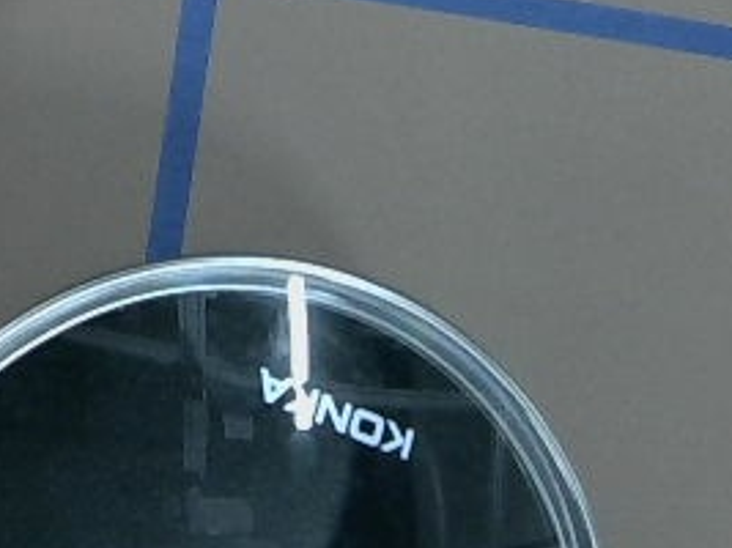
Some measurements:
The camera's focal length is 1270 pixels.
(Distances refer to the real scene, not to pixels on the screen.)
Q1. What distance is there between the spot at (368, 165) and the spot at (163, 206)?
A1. 62 mm

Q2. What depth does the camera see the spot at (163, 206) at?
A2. 358 mm

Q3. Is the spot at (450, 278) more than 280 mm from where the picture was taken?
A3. yes

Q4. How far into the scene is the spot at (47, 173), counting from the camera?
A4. 349 mm

